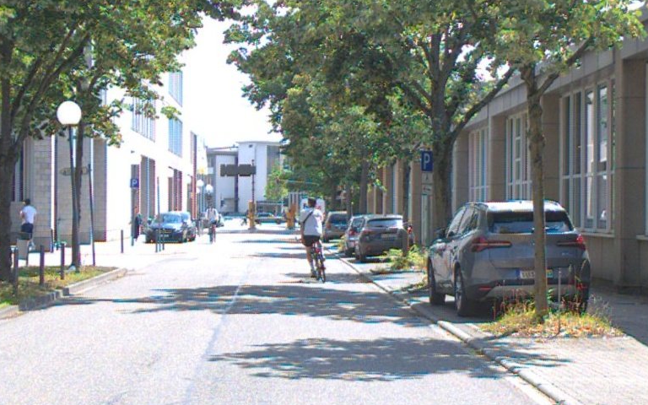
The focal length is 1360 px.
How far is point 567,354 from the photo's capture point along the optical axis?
48.3 ft

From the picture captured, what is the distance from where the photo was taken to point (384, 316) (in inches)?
805

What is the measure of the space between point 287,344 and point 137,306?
727cm

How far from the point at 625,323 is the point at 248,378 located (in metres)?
7.25

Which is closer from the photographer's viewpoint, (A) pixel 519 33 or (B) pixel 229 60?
(A) pixel 519 33

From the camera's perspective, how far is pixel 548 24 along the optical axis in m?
15.9

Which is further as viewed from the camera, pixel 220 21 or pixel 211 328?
pixel 220 21

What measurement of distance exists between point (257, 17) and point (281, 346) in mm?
12597

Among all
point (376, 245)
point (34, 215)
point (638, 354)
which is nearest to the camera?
point (638, 354)

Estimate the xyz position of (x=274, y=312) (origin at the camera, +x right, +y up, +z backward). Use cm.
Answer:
(-74, -160, -2069)

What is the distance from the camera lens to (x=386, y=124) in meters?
30.4

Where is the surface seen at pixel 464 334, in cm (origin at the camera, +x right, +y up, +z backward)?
(176, -157, -1698)

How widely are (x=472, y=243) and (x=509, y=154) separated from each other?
68.0ft

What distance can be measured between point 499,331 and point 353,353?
2.92 m

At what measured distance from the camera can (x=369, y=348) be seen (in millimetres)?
15458

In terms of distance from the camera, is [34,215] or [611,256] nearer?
[611,256]

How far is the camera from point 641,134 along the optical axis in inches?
986

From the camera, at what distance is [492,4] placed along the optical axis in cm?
1716

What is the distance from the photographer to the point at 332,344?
52.2 ft

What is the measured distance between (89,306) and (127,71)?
47.1 feet

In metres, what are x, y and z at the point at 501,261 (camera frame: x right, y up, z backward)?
(2.55, -0.81, -19.55)

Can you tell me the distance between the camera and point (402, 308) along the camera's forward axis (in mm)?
22365

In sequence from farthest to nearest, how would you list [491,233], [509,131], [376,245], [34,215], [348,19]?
[34,215] > [376,245] > [509,131] > [348,19] > [491,233]
